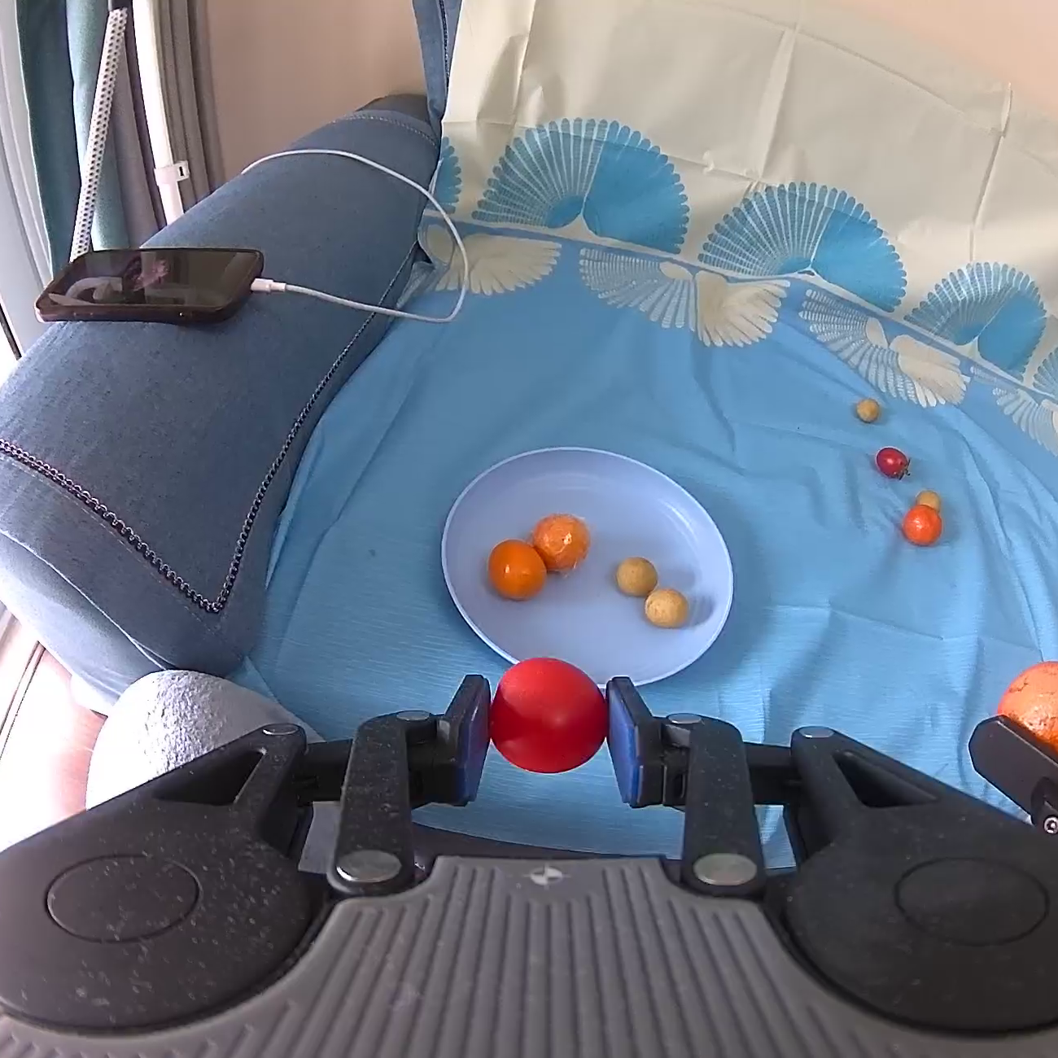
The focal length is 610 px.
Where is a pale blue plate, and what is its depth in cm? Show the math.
Pixel: (675, 520)
Opposite edges: (444, 528), (732, 598)
Span in pixels = sqrt((732 - 444)**2 + (598 - 528)**2) = 296 px
Real span ~ 19.9 cm
Depth = focal length * real span / span in pixels = 610 * 19.9 / 296 = 41.0 cm
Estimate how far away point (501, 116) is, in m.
0.582
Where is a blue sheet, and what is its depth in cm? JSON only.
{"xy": [813, 618], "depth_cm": 41.0}
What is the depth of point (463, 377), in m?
0.531
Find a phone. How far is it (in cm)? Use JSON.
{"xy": [150, 284], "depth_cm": 30.2}
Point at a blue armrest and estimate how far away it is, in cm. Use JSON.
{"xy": [146, 455], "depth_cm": 26.7}
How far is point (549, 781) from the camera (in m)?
0.330
